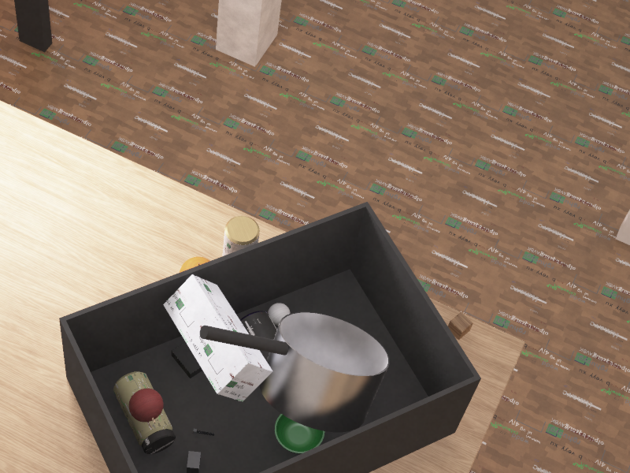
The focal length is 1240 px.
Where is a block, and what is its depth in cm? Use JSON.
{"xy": [186, 359], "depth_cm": 228.8}
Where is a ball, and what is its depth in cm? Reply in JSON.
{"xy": [278, 312], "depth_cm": 234.0}
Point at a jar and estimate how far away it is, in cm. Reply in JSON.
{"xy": [142, 430], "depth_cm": 216.1}
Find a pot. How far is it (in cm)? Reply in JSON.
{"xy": [312, 381], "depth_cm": 202.5}
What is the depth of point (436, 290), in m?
3.521
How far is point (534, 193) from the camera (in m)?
3.752
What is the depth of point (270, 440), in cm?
223.9
